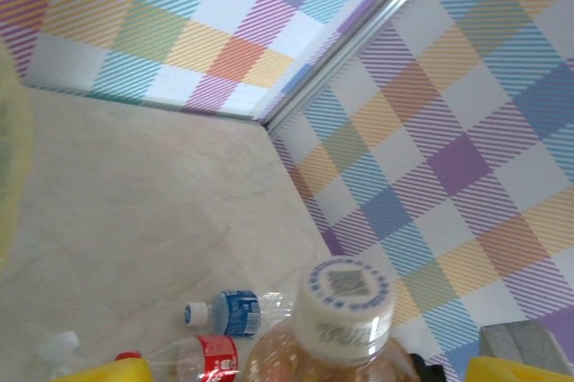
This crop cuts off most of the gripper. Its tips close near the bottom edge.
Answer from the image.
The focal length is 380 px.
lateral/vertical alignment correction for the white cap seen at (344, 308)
right: 1.1 cm / up: 0.6 cm

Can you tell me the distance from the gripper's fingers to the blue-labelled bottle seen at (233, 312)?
40.8 cm

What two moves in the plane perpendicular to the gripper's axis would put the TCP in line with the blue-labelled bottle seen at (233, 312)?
left: 9.1 cm / down: 23.0 cm

